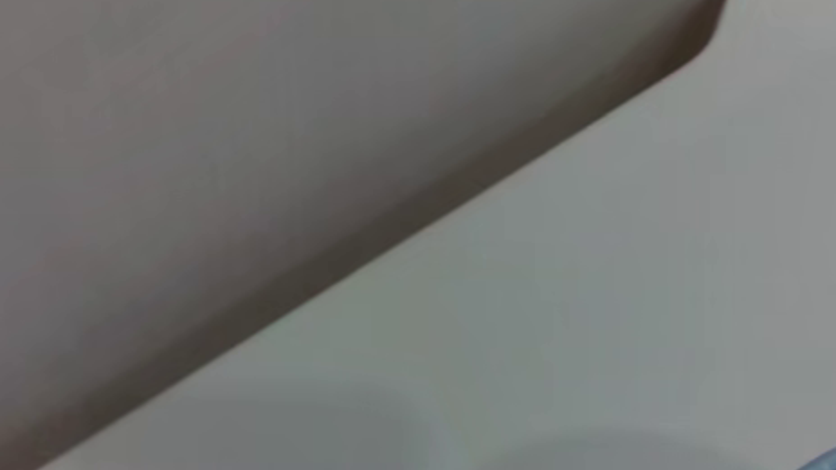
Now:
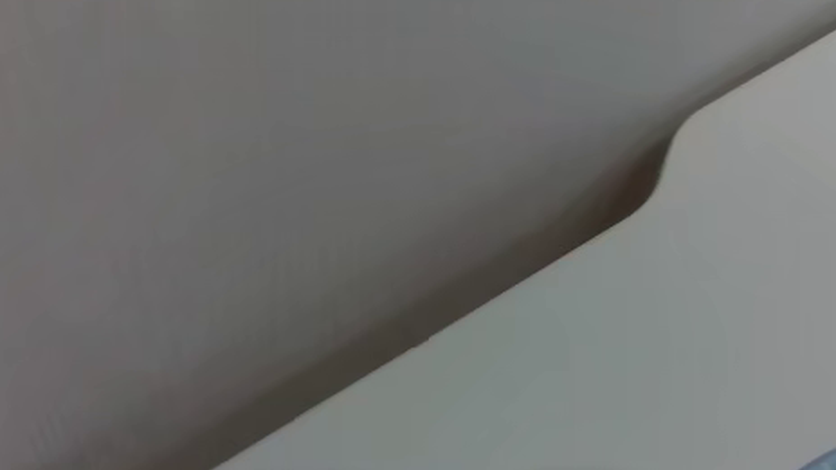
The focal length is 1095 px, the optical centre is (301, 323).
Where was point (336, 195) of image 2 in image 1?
[390, 38]
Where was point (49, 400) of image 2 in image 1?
[104, 252]
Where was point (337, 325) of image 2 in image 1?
[386, 181]
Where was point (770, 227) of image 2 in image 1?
[832, 73]
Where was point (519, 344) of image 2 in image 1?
[574, 196]
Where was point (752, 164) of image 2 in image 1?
[813, 9]
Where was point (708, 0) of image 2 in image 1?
out of view
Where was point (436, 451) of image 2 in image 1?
[491, 303]
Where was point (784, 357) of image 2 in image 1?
out of view
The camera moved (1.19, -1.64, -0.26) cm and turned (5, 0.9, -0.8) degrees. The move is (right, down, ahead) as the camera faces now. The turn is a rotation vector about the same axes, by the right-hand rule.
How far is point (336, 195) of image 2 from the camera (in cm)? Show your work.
Same point in image 1: (390, 38)
Lens distortion: small
Corrected for the turn = (390, 38) rotated by (-5, -0.9, 0.8) degrees = (374, 139)
Disparity in y = 139 − 195 = -56 px
Pixels from centre = 139 − 323 = -184 px
Depth = (focal length × move down − pixels from centre × move ahead) ÷ disparity = (1095 × (-1.64) − (-184) × (-0.26)) ÷ (-56) = (-1795.8 − 47.84) ÷ (-56) = -1843.64 ÷ (-56) = 32.9 cm
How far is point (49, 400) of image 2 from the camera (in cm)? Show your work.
Same point in image 1: (104, 252)
Lens distortion: small
Corrected for the turn = (104, 252) rotated by (-5, -0.9, 0.8) degrees = (87, 345)
Disparity in y = 345 − 400 = -55 px
Pixels from centre = 345 − 323 = 22 px
Depth = (focal length × move down − pixels from centre × move ahead) ÷ disparity = (1095 × (-1.64) − 22 × (-0.26)) ÷ (-55) = (-1795.8 − (-5.72)) ÷ (-55) = -1790.08 ÷ (-55) = 32.5 cm
